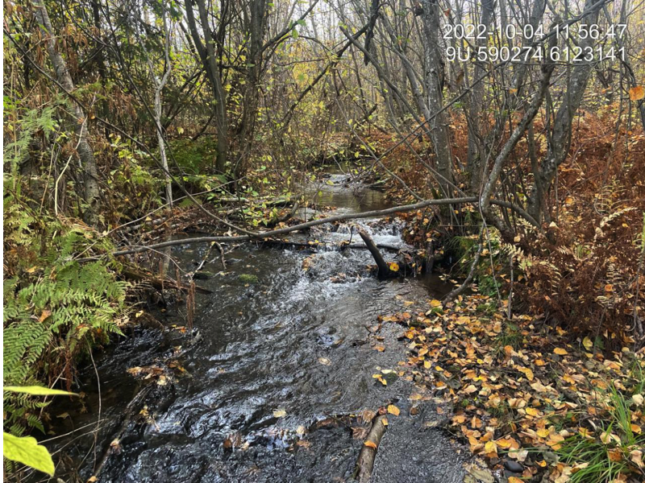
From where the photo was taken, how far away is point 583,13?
3.26m

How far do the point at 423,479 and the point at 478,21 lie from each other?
7540 millimetres

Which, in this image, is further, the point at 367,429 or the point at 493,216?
the point at 493,216

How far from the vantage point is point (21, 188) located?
12.5ft

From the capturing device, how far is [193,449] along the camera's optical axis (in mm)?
3313

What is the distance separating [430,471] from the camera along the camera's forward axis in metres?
3.03

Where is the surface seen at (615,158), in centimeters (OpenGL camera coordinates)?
(427, 120, -550)

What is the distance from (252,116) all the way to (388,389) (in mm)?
8070

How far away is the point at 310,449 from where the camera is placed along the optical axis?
130 inches

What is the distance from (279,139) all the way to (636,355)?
801 centimetres

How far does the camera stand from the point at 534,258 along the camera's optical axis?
169 inches

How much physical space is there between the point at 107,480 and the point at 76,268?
179 centimetres

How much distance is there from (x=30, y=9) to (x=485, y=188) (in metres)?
5.37

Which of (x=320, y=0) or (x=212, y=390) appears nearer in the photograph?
(x=212, y=390)

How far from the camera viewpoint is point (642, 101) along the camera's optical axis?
4716mm

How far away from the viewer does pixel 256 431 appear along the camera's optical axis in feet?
11.4

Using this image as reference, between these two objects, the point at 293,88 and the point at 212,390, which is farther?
the point at 293,88

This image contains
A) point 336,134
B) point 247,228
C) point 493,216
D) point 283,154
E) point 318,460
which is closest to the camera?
point 318,460

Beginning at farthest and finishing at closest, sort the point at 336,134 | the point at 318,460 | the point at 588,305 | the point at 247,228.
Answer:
the point at 336,134 → the point at 247,228 → the point at 588,305 → the point at 318,460

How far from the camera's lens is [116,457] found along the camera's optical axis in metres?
3.20

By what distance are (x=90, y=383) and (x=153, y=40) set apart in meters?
6.81

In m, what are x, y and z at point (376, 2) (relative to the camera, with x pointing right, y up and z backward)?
(0.95, 4.19, -6.63)

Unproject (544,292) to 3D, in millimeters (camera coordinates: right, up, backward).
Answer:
(2529, -583, -4311)
